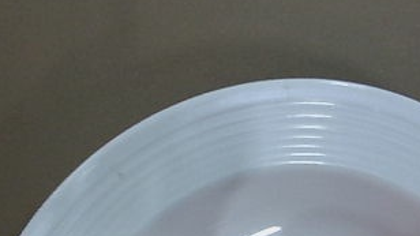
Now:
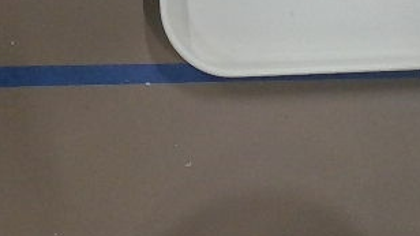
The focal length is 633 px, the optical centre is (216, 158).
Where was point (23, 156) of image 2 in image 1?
out of view
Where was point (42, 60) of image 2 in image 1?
out of view
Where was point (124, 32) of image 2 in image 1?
out of view
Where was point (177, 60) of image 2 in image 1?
out of view
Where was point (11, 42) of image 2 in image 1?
out of view
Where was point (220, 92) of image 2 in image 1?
out of view
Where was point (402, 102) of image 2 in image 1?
out of view
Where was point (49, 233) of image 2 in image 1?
out of view
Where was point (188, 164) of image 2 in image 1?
out of view
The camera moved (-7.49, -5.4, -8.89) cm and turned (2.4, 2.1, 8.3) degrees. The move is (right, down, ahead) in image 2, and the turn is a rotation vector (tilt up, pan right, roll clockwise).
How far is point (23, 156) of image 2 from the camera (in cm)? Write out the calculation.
In image 1: out of view, so can't triangulate
Depth ≈ 30.8 cm
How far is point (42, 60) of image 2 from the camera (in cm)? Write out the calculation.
In image 1: out of view, so can't triangulate
Depth ≈ 31.1 cm
